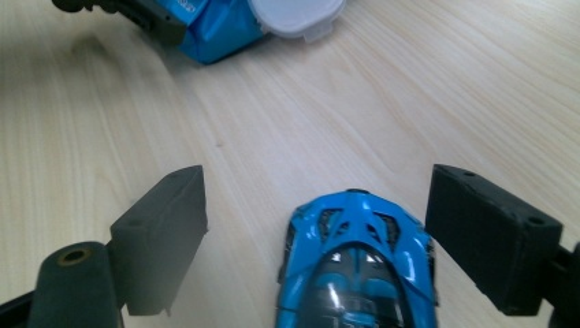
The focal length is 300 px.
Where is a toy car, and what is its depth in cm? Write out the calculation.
Location: (357, 274)
Endpoints: (283, 258), (434, 258)
Size in pixels = 434 - 283 = 151 px
True size ≈ 6.4 cm
Distance = focal length * true size / size in pixels = 300 * 6.4 / 151 = 12.7 cm
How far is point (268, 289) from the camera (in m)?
0.15
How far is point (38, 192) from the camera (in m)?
0.19
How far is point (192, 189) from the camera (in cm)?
8.3
